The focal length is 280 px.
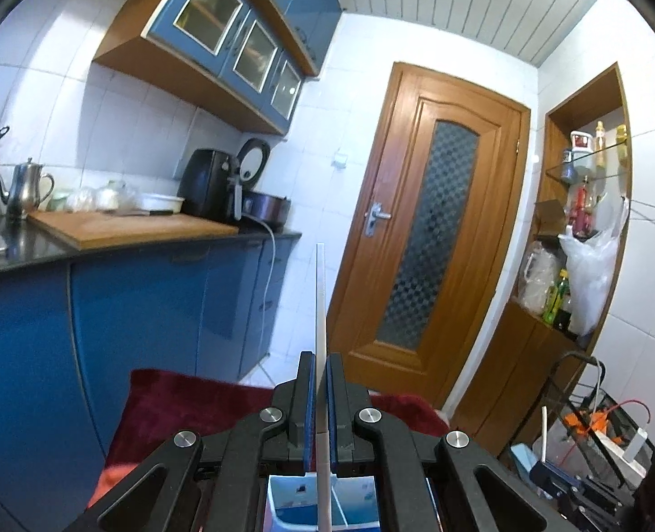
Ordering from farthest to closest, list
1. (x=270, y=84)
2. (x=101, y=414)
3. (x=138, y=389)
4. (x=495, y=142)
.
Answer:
1. (x=495, y=142)
2. (x=270, y=84)
3. (x=101, y=414)
4. (x=138, y=389)

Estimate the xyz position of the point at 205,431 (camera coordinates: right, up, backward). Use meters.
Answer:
(-0.175, -0.232, -0.317)

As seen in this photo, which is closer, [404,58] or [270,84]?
[270,84]

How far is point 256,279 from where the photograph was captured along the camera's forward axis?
3.891 feet

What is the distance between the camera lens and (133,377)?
0.372 metres

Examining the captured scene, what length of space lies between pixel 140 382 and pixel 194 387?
0.329 feet

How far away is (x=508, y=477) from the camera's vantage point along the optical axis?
0.041 metres

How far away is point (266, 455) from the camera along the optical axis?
0.058 meters

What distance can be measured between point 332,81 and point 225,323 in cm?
142.6

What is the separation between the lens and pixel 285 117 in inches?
53.92

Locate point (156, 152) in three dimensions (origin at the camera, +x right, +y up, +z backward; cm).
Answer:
(-71.9, 49.9, -95.8)

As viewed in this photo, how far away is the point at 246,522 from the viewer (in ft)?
0.115

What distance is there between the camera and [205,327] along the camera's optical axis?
86.8 cm

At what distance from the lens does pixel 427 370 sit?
57.59 inches

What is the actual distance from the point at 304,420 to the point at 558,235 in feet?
4.287

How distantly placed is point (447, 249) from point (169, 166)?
1427 millimetres

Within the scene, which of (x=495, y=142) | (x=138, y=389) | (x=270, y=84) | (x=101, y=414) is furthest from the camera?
(x=495, y=142)

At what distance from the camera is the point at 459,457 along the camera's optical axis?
0.166ft

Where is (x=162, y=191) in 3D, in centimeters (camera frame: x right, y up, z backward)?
(-73.9, 35.3, -107.3)

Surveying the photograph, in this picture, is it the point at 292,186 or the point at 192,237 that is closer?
the point at 192,237

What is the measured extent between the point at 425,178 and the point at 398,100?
1.557ft

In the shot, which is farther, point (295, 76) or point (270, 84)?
point (295, 76)

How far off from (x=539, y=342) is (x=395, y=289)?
80.1cm
